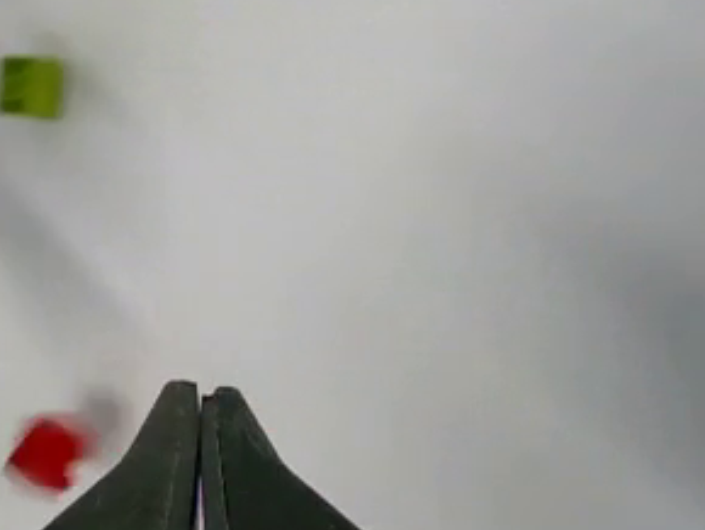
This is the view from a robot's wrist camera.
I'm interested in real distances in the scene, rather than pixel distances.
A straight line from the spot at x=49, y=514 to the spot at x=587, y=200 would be 33.1 centimetres long.
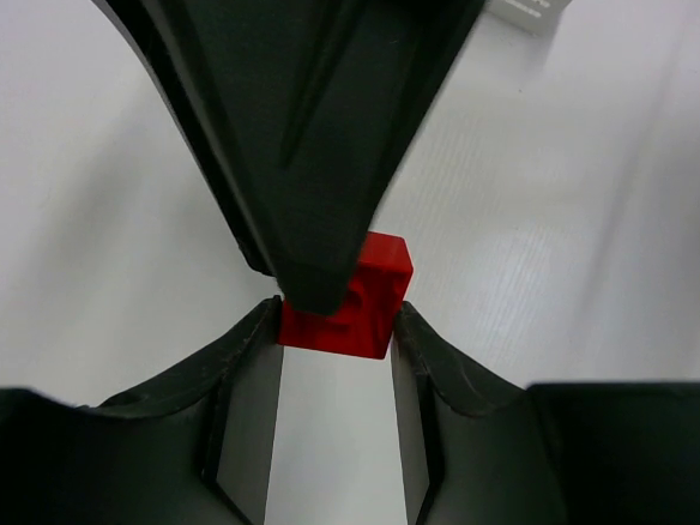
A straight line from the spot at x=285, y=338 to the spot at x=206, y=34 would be 8.1 centimetres long.
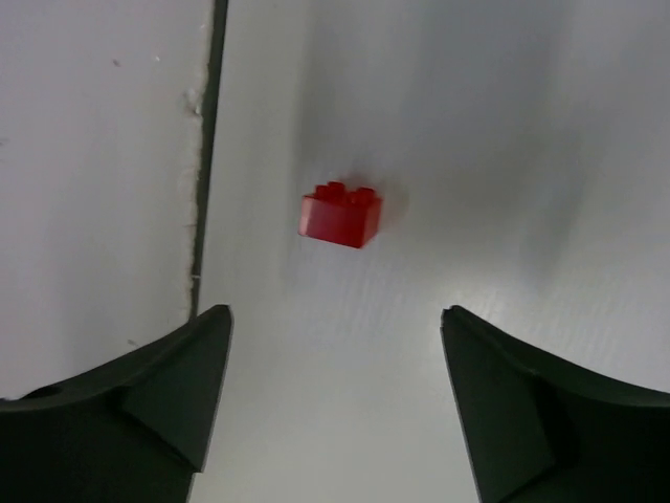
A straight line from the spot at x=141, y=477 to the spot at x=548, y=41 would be 20.3 centimetres long.
